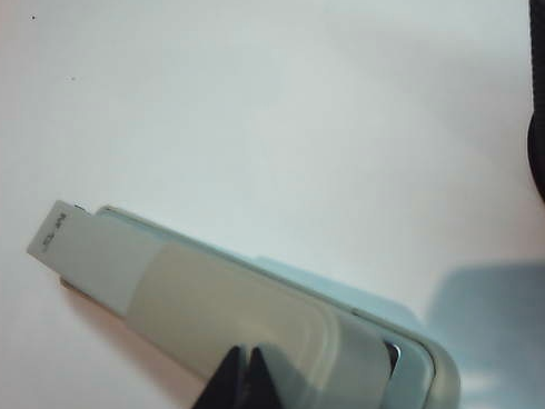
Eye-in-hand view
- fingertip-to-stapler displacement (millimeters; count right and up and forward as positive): 17, -11, 7
